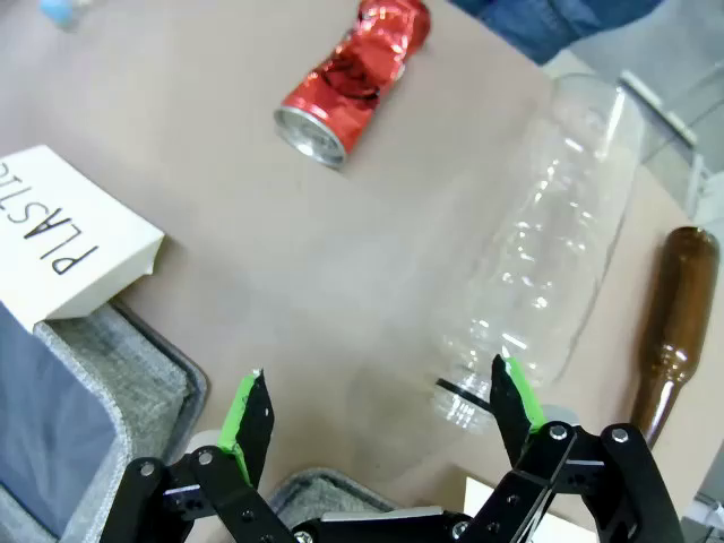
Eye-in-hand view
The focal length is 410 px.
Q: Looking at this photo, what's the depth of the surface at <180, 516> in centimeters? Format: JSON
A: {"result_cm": 8.8}
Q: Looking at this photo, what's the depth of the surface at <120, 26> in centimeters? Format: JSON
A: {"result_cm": 23.2}
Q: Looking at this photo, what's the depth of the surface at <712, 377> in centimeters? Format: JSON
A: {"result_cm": 27.8}
